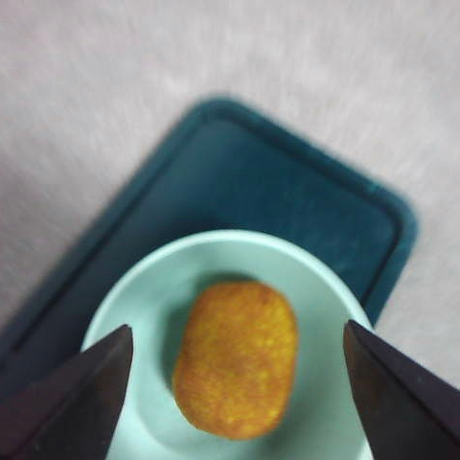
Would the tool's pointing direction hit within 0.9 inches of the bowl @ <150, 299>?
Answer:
Nope.
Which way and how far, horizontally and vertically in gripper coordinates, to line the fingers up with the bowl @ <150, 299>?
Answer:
4.5 centimetres to the left, 3.7 centimetres down.
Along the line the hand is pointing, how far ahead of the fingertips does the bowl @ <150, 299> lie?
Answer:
8.5 centimetres.
